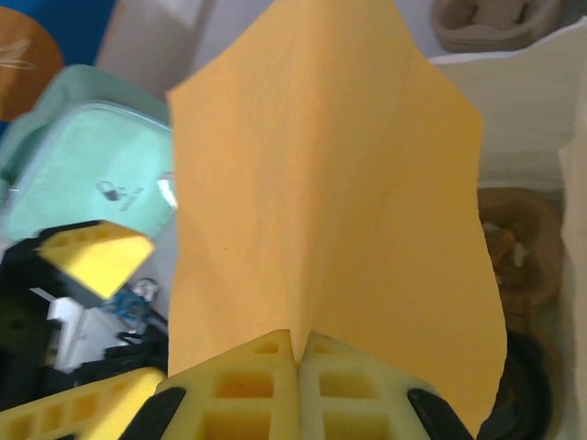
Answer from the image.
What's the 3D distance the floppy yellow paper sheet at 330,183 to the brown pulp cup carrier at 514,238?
298 millimeters

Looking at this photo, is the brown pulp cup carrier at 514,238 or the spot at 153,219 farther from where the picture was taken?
the spot at 153,219

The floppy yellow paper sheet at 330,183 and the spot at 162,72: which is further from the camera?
the spot at 162,72

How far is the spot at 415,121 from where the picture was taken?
127 millimeters

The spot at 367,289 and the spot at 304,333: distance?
34 millimeters

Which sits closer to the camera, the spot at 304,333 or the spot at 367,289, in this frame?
the spot at 304,333

